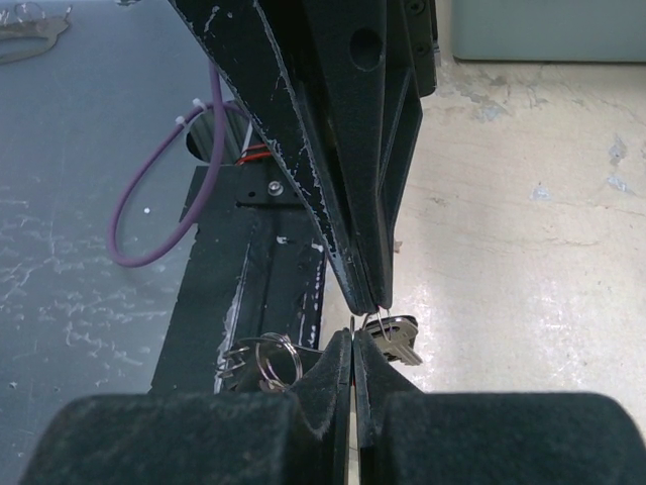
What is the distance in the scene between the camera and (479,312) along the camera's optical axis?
0.313 meters

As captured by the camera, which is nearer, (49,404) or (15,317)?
(49,404)

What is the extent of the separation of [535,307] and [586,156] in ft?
0.549

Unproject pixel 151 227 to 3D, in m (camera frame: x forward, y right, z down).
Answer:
(0.388, -0.146, -0.012)

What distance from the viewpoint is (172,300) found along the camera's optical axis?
1.132ft

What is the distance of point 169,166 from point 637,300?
0.411 metres

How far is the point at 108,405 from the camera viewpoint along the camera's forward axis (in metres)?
0.035

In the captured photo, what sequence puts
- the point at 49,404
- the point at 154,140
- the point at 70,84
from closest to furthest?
the point at 49,404 → the point at 154,140 → the point at 70,84

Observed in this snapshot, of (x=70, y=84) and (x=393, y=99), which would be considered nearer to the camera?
(x=393, y=99)

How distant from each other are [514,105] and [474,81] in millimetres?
53

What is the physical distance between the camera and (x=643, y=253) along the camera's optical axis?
1.051 ft

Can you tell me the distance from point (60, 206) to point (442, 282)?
345mm

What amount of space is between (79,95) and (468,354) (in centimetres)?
48.7

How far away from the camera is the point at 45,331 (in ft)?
1.128

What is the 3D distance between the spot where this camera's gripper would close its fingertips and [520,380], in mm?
193

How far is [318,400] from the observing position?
3.23 inches

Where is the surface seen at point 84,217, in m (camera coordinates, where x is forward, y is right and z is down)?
(0.403, -0.209, -0.022)

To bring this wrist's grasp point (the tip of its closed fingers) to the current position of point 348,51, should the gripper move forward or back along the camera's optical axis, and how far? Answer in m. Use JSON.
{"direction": "back", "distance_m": 0.043}

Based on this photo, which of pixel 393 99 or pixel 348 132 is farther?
pixel 393 99

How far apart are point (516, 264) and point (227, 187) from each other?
0.832 ft

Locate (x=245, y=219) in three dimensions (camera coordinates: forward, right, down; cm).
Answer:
(38.1, -6.5, -1.9)

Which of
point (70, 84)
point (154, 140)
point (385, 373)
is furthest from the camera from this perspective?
point (70, 84)

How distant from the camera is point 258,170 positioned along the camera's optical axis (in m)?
0.403

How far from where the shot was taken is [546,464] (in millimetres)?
29

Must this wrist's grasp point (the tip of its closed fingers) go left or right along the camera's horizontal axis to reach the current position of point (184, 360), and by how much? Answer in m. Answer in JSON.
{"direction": "left", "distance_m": 0.108}

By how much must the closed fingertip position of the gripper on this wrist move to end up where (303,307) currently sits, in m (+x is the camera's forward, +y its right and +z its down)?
(0.185, -0.025, 0.021)

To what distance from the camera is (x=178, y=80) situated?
1.641 feet
